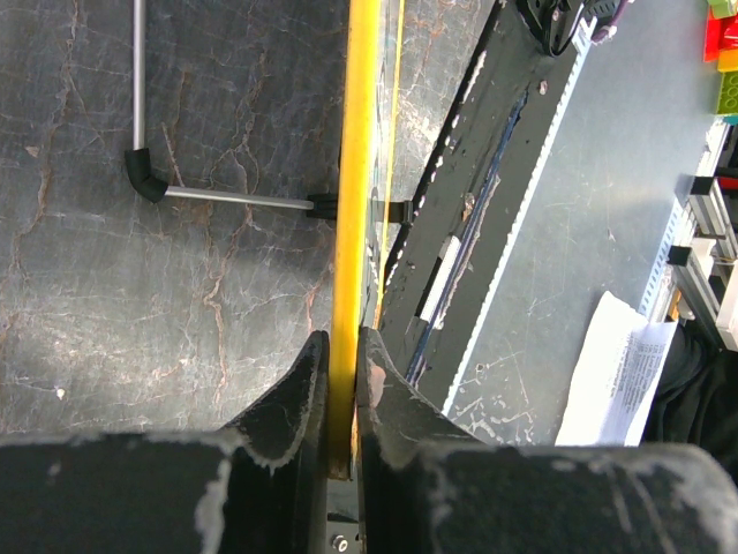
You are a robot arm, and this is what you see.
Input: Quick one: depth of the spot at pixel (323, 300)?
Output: 31.5 centimeters
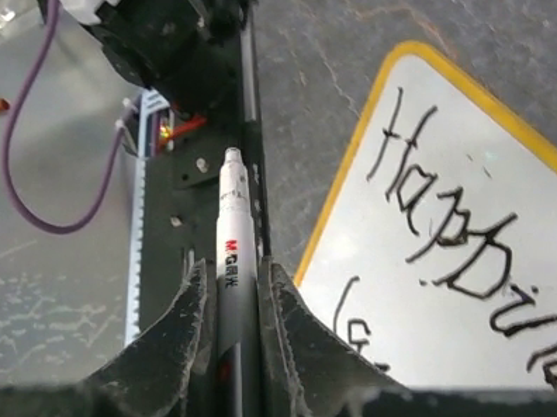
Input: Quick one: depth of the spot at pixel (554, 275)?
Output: 22.5 centimeters
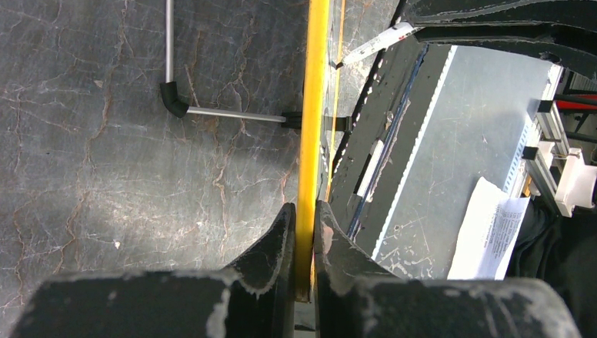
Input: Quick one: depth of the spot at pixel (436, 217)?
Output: 49.9 centimeters
